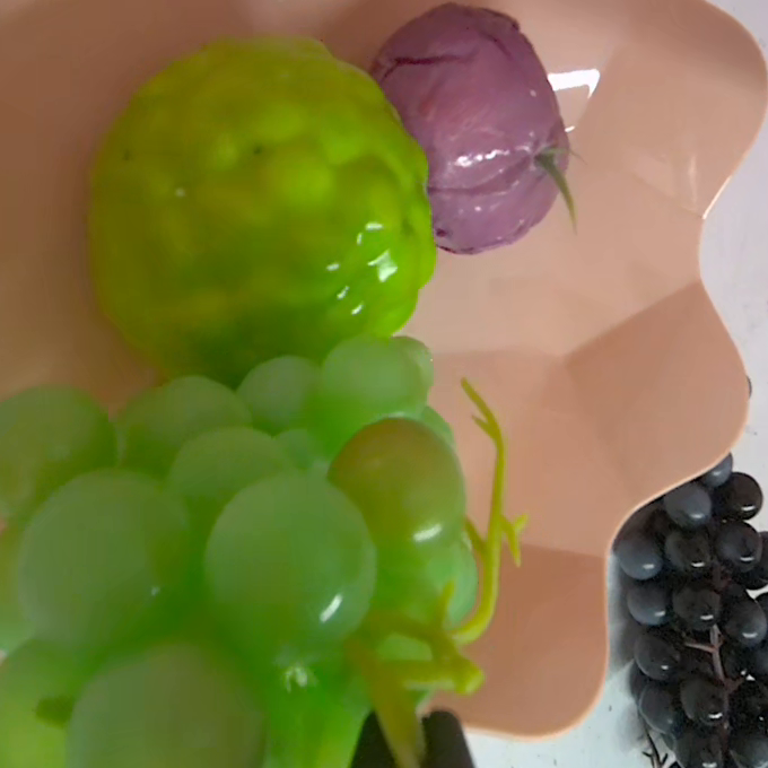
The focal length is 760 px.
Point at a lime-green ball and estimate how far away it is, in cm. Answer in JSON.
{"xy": [258, 183], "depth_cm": 13.6}
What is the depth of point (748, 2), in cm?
33.2
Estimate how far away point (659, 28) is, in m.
0.224
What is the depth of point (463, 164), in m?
0.182
